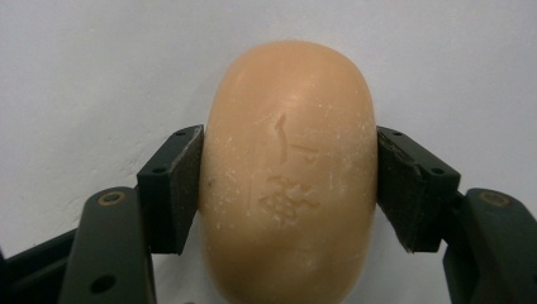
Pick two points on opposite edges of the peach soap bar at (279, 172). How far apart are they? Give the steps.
Physical size ≈ 5.3 cm
Opposite edges: (202, 172), (376, 172)
Apparent size = 376 - 202 = 174 px
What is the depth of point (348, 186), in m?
0.077
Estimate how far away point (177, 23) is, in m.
0.117
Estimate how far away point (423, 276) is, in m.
0.105
